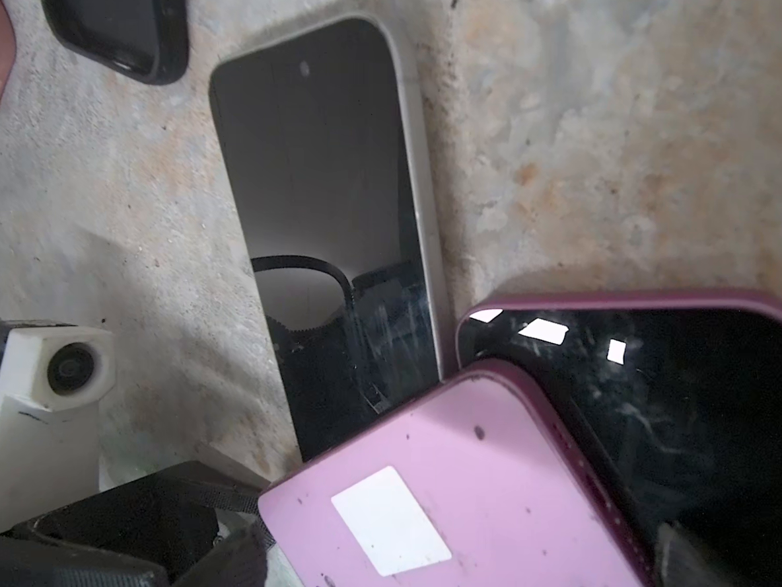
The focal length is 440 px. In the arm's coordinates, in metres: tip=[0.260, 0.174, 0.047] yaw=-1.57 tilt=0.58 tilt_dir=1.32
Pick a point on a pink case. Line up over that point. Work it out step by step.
Pink case: at (543, 584)
Where the gripper would land: (482, 504)
Offset right in the image ≈ 0.015 m
Offset up in the image ≈ -0.016 m
Image right, in the arm's axes = (cos(yaw), sin(yaw)) = (cos(-1.57), sin(-1.57)) = (0.001, -1.000)
Image up, in the arm's axes = (-sin(yaw), cos(yaw)) = (1.000, 0.001)
Move = offset right × image right + offset up × image up = 0.015 × (0.001, -1.000) + (-0.016) × (1.000, 0.001) = (-0.016, -0.015) m
Target = tip + move = (0.260, 0.174) + (-0.016, -0.015) = (0.244, 0.159) m
Distance to move = √((-0.016)² + (-0.015)²) = 0.022 m
Lined up to begin with (within 0.02 m)? 0.022 ≥ 0.02, so no
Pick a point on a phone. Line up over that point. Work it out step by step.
Phone: at (314, 102)
Where the gripper would land: (482, 504)
Offset right in the image ≈ -0.051 m
Offset up in the image ≈ 0.086 m
Image right, in the arm's axes = (cos(yaw), sin(yaw)) = (cos(-1.57), sin(-1.57)) = (0.001, -1.000)
Image up, in the arm's axes = (-sin(yaw), cos(yaw)) = (1.000, 0.001)
Move = offset right × image right + offset up × image up = -0.051 × (0.001, -1.000) + 0.086 × (1.000, 0.001) = (0.086, 0.051) m
Target = tip + move = (0.260, 0.174) + (0.086, 0.051) = (0.346, 0.225) m
Distance to move = √(0.086² + 0.051²) = 0.100 m
Lined up to begin with (within 0.02 m)? 0.100 ≥ 0.02, so no
